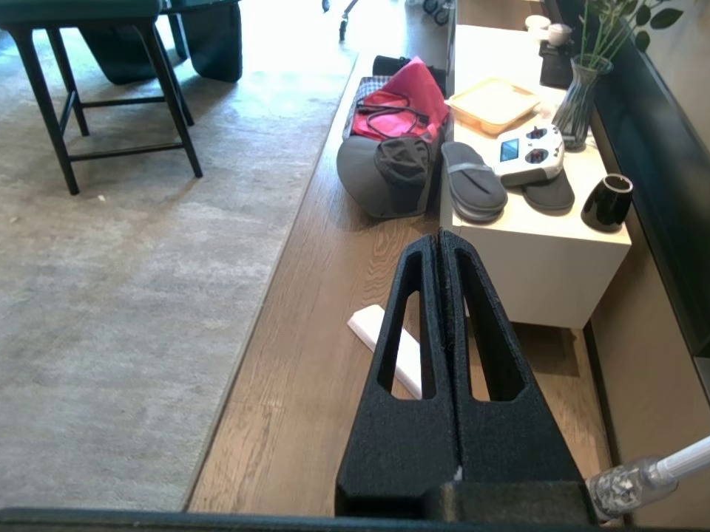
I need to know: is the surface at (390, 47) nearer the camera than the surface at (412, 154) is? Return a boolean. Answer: False
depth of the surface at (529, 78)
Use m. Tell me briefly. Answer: 1.44m from the camera.
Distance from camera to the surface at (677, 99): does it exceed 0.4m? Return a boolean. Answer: True
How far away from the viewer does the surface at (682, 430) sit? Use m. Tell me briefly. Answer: Close to 0.78m.
